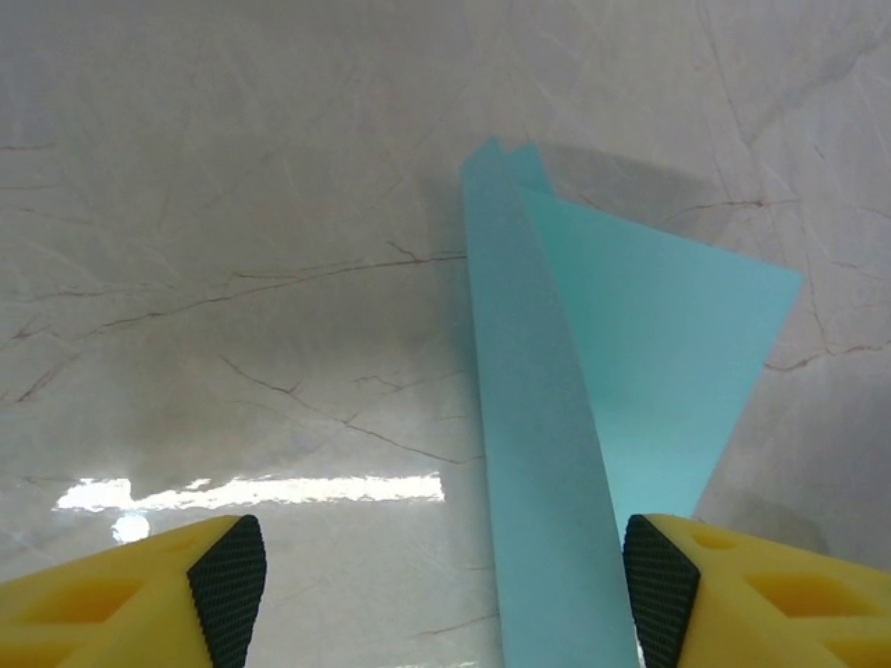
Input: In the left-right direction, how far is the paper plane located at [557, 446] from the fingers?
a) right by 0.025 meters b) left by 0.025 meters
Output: a
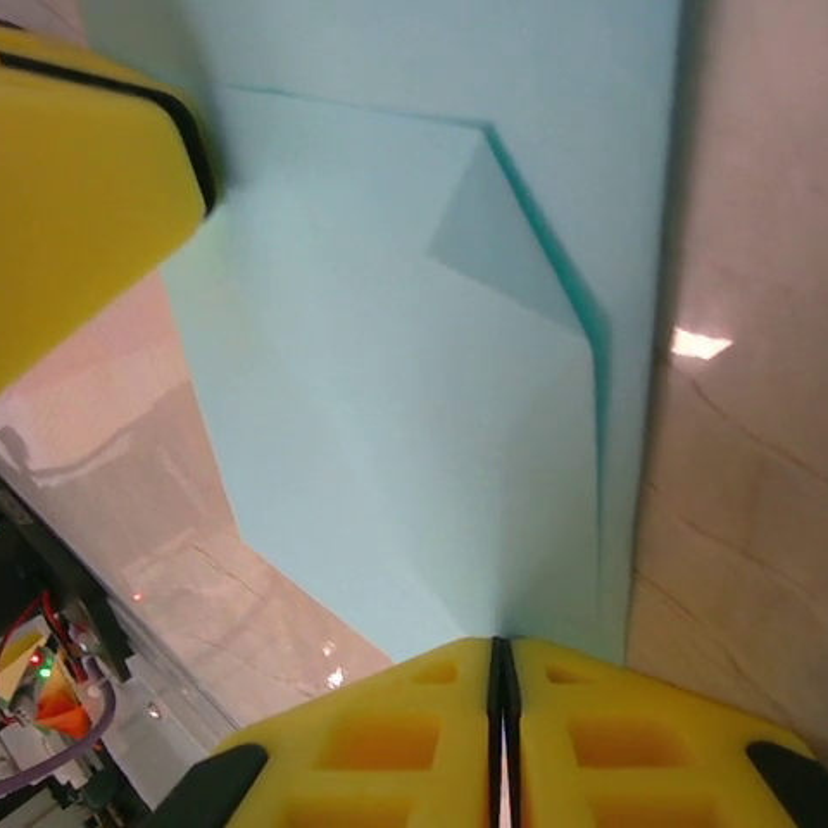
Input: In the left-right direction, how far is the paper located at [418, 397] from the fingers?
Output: left by 0.010 meters
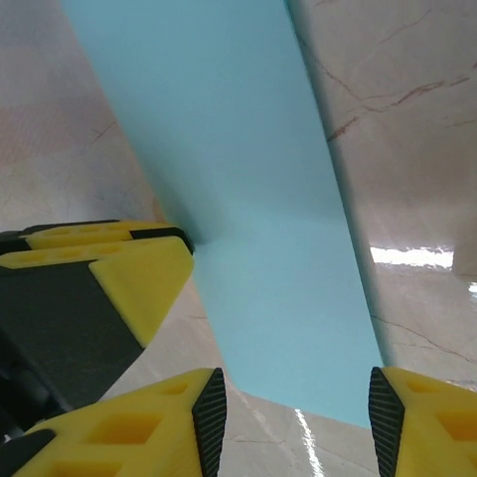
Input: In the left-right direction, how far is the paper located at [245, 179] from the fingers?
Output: left by 0.017 meters
